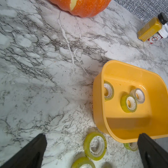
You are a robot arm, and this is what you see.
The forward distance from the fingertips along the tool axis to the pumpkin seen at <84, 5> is 22 centimeters.
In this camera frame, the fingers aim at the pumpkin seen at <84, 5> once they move up.
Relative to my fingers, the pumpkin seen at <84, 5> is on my left.
